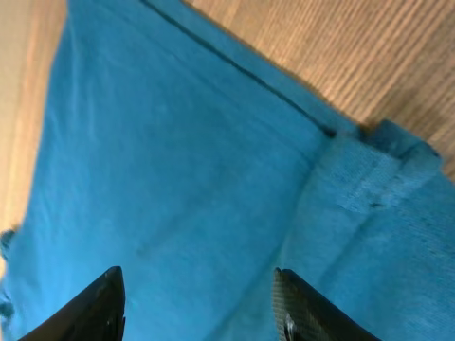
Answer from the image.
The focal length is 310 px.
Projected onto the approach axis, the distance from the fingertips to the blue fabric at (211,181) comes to 5 inches.
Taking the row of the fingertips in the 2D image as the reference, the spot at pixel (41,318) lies below it.
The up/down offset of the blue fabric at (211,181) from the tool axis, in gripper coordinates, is 1 inch down.
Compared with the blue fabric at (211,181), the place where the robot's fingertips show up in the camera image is lower.
